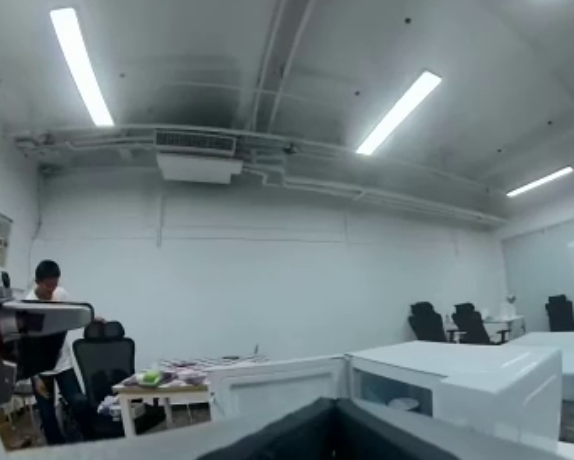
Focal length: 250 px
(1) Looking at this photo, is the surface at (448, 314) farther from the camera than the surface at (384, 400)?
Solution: yes
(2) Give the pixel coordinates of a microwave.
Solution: (470, 383)
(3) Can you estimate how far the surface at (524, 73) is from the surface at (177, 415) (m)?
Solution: about 6.21 m
